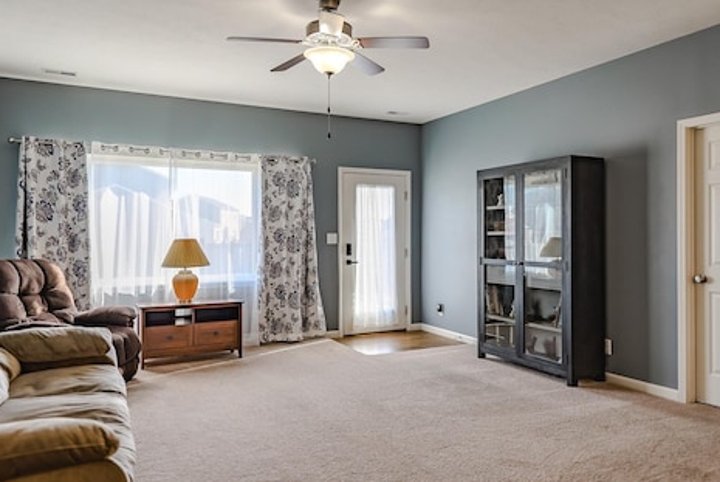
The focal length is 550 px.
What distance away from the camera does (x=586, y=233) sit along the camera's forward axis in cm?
449

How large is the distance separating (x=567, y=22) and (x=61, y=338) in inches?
147

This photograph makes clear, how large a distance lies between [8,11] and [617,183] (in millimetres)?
4577

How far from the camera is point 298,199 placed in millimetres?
6250

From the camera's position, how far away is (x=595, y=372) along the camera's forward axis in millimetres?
4516

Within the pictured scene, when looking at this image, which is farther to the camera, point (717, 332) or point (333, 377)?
point (333, 377)

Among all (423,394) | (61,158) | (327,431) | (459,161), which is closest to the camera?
(327,431)

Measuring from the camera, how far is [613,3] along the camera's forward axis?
11.1 feet

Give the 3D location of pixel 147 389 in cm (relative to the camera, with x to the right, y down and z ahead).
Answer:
(-166, 116, 429)

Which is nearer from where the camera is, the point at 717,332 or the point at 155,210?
the point at 717,332

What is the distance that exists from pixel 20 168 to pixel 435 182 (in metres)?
4.41

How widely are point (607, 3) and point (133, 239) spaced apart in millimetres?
4554

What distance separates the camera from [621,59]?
4.43m

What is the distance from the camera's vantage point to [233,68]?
4.70 meters

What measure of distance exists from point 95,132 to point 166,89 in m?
0.80

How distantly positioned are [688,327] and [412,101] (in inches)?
134

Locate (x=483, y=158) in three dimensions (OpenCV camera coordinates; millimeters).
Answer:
(1357, -898, 5976)

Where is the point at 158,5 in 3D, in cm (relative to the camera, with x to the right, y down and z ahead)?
(-125, -146, 340)

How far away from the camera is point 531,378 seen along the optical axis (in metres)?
4.63

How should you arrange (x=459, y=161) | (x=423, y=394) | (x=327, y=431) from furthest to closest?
(x=459, y=161) > (x=423, y=394) > (x=327, y=431)

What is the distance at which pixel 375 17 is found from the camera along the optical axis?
3591 millimetres

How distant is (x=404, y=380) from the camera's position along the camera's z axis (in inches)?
179
